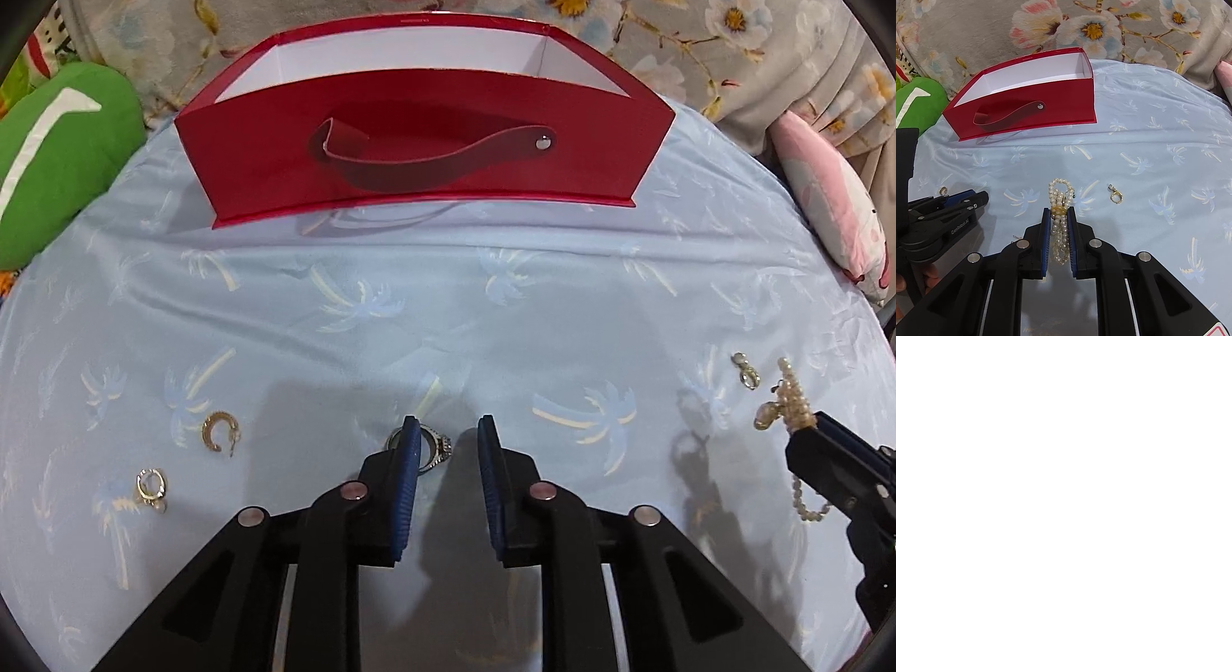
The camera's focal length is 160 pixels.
[INFO] estimated depth of point (933, 184): 24.7 cm
[INFO] farther from viewpoint the small gold clasp earring seen at (1115, 196) vs point (1061, 84): point (1061, 84)
[INFO] point (1186, 247)/point (979, 101) farther from lens: point (979, 101)
[INFO] straight-line distance point (979, 101) to the small gold clasp earring seen at (1115, 196): 28.5 cm
[INFO] point (1168, 132) range from camera: 26.0 cm
[INFO] viewer distance to point (1156, 213): 16.5 cm
[INFO] spatial distance point (1168, 132) to point (1061, 84): 21.9 cm
[INFO] estimated depth of point (1013, 48): 41.3 cm
